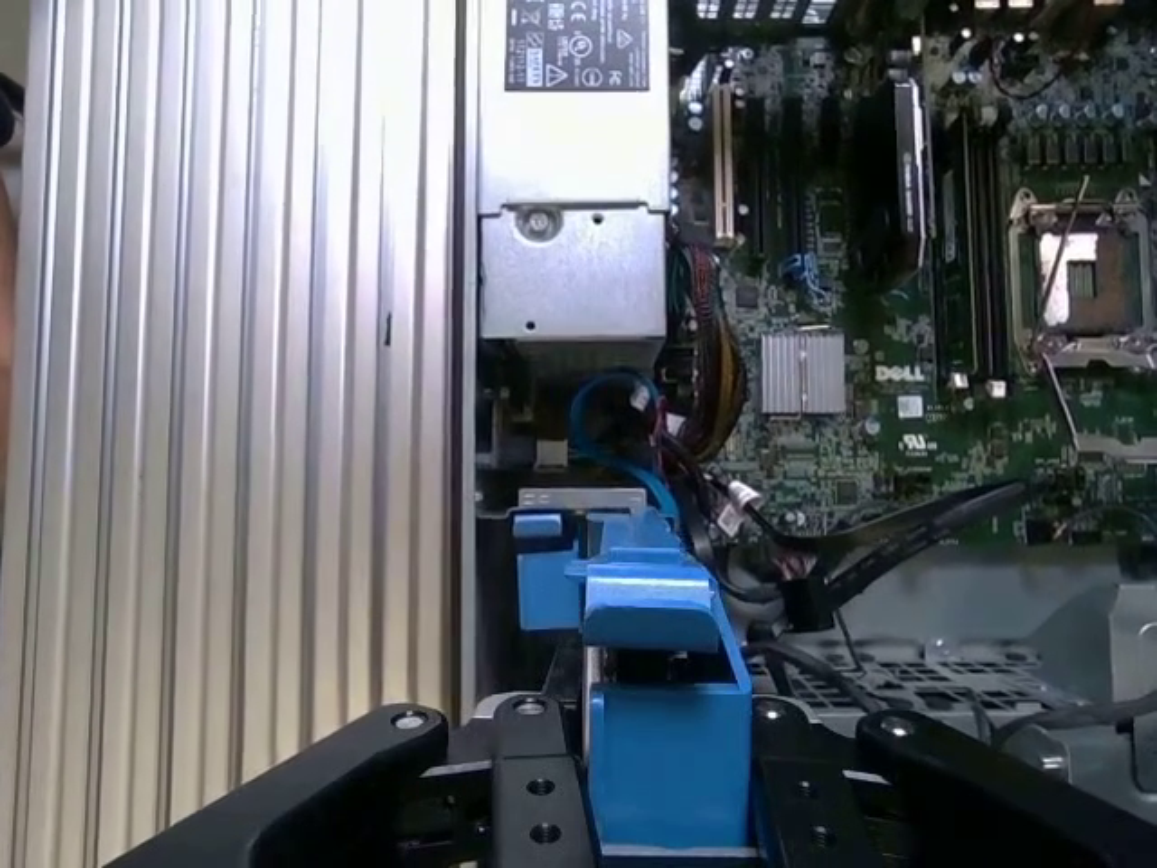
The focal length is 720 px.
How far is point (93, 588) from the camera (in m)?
0.395
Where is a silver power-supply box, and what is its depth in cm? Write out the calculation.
Position in the image: (572, 100)
Opposite edges: (479, 187), (669, 187)
Apparent size = 669 − 479 = 190 px
Actual size ≈ 6.4 cm
Distance = focal length × actual size / apparent size = 720 × 6.4 / 190 = 24.3 cm
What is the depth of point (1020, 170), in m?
0.384
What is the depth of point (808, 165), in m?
0.387
